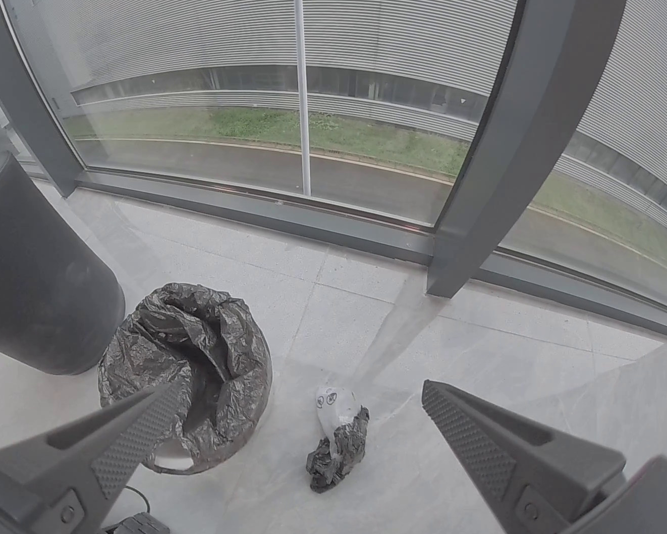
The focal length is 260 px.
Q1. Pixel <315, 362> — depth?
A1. ~527 mm.

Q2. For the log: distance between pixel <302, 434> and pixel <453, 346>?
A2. ~370 mm.

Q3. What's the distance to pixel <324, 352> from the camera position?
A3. ~540 mm.

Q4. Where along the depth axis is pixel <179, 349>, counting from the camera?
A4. ~325 mm.

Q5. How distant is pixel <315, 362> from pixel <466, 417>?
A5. ~486 mm.

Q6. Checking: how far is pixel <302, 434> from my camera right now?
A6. ~445 mm.

